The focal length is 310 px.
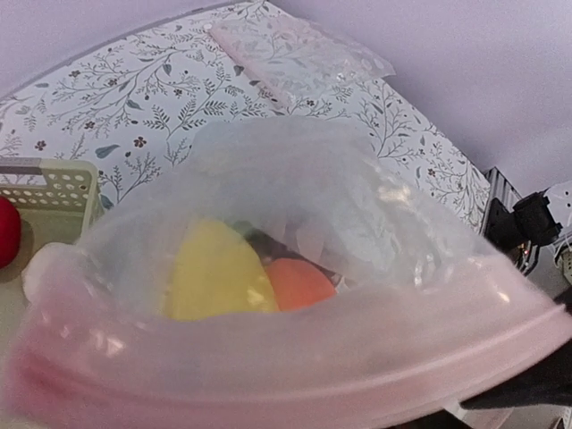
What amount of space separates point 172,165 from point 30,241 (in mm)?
195

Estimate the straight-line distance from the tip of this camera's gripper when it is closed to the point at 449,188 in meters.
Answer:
0.52

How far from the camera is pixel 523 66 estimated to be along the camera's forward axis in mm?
422

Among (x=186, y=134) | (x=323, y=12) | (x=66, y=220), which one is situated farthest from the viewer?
(x=323, y=12)

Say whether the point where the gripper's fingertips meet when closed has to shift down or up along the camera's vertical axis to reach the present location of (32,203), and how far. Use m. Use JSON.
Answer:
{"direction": "up", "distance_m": 0.060}

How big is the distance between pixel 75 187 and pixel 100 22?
0.36 meters

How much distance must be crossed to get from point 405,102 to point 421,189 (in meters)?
0.23

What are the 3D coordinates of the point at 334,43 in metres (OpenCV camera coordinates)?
(0.113, -0.367, 0.595)

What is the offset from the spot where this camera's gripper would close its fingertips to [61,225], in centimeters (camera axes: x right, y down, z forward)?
(-24.4, -3.5, 18.1)

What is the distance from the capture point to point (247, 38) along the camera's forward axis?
0.52 meters

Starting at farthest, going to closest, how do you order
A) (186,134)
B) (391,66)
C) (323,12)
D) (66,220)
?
(323,12) > (391,66) > (186,134) > (66,220)

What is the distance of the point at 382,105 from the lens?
55.3 cm

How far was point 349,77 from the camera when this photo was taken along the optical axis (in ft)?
1.78

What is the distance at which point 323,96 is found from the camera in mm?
503

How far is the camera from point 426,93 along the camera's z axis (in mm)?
600

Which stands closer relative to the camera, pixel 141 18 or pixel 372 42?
pixel 141 18

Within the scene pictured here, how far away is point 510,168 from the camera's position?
0.58 meters

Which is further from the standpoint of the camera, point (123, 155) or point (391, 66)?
point (391, 66)

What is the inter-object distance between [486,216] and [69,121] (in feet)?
2.39

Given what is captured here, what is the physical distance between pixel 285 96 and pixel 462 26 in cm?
39.6

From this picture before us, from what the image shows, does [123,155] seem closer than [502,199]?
Yes

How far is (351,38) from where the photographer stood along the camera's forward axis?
0.62 metres

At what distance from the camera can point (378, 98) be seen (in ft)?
1.83

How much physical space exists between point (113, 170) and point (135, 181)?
0.113 ft

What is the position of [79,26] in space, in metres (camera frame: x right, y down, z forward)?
(-0.342, -0.309, 0.366)

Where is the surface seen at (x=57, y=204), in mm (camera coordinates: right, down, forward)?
(-242, -7, 266)

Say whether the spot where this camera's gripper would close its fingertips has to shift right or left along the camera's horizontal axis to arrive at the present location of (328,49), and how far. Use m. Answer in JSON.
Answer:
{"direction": "right", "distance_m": 0.095}
